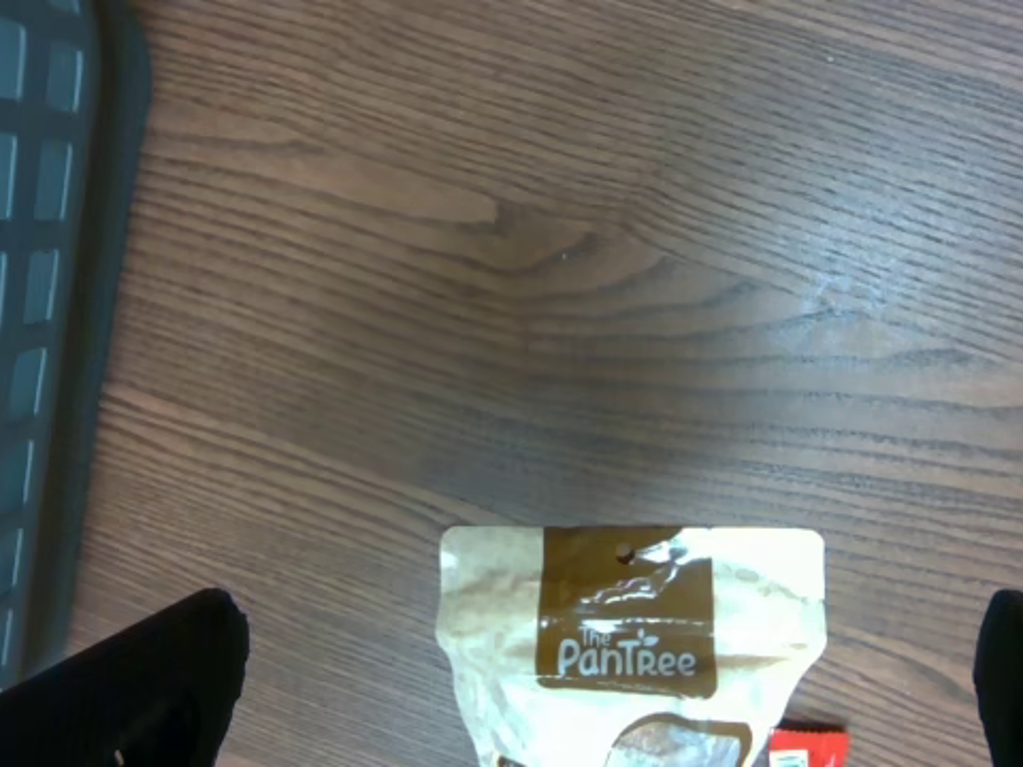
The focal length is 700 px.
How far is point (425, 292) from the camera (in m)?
0.277
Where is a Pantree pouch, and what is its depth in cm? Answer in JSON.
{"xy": [631, 635], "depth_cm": 27.1}
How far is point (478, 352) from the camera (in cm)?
28.0
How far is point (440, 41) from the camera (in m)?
0.260
